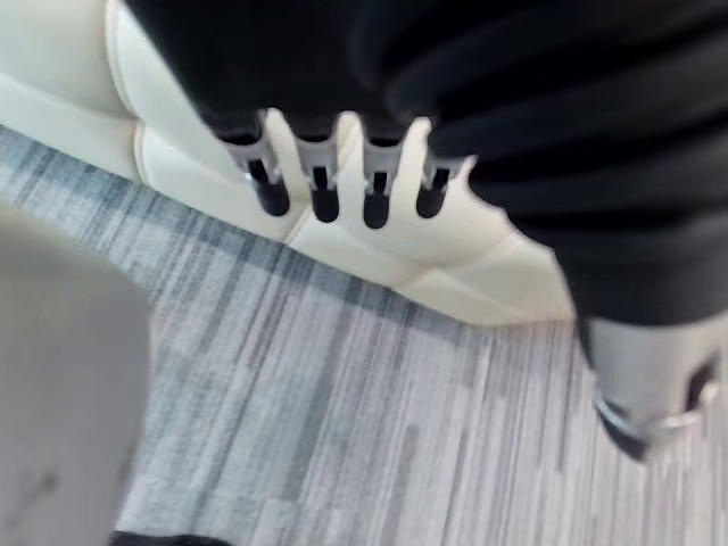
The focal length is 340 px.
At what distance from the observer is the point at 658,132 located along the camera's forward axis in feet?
0.201

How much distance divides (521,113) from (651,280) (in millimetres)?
52

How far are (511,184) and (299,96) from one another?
0.056 m

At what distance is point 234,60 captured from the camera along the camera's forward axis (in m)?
0.076

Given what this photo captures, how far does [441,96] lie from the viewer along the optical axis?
0.239 feet

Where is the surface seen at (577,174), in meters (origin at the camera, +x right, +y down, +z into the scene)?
(0.042, -0.023, 0.070)

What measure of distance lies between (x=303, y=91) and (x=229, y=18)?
0.069ft

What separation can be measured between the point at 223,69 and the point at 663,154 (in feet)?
0.305

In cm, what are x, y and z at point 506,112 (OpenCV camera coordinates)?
(2.7, -3.4, 6.7)

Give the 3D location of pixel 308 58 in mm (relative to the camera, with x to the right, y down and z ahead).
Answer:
(-13, -49, 74)

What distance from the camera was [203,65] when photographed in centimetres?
7.9

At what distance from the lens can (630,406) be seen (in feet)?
0.413

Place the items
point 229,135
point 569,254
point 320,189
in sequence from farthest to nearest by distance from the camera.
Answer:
point 320,189, point 229,135, point 569,254

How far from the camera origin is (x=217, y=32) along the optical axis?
70 millimetres

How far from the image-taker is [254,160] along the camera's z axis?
0.146m

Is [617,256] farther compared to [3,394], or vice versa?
[3,394]

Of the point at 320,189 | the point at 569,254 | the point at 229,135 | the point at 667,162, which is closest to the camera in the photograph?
the point at 667,162

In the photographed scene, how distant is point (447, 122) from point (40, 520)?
0.773 feet

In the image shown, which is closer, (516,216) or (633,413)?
(516,216)

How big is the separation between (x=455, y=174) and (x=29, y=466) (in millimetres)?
226

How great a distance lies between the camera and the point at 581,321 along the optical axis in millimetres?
107

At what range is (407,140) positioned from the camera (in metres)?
0.255

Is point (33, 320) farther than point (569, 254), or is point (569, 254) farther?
point (33, 320)
